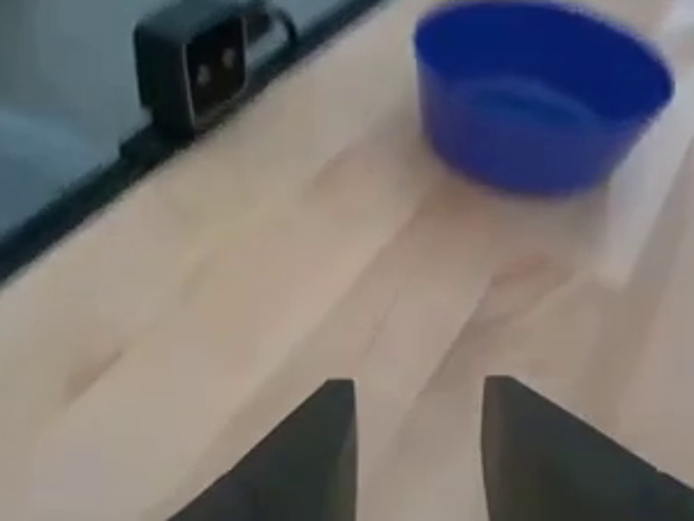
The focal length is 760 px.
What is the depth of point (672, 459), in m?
0.249
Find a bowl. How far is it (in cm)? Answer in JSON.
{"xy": [542, 82], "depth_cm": 39.3}
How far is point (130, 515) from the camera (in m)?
0.218
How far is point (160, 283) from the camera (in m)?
0.281
